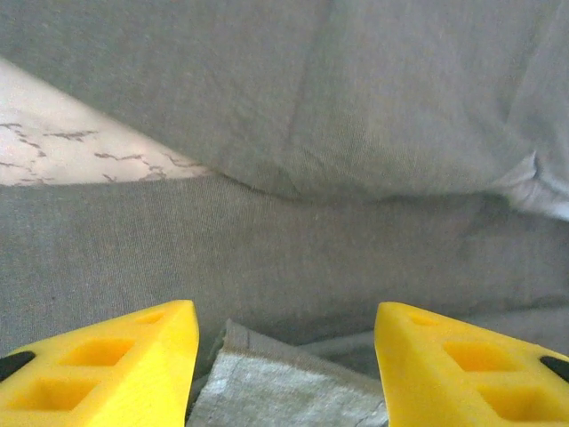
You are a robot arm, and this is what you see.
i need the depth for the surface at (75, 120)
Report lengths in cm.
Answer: It's about 12.0cm away.
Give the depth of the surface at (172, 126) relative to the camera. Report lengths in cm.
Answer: Estimated at 13.0cm.
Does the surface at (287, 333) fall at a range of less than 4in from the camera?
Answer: No
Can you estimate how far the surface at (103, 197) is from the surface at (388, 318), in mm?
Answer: The distance is about 102mm.
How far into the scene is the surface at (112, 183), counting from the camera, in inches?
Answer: That's 4.8in.
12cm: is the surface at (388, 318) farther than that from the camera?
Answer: No
